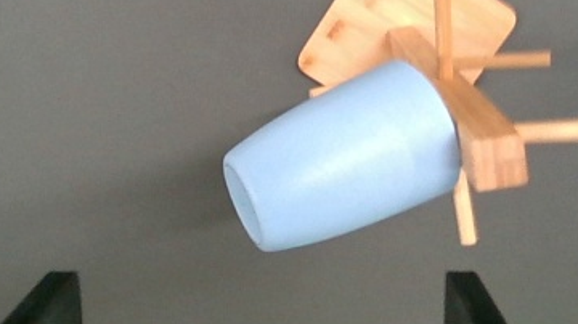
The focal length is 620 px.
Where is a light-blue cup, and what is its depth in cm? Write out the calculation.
Pixel: (368, 151)
Opposite edges: (236, 209), (446, 114)
Apparent size = sqrt((446 - 236)^2 + (209 - 114)^2) = 230 px
Real size ≈ 11.5 cm
Distance from the camera = focal length * real size / apparent size = 620 * 11.5 / 230 = 31.0 cm
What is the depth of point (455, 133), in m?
0.309
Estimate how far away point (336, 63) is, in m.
0.616
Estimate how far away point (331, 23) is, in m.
0.608
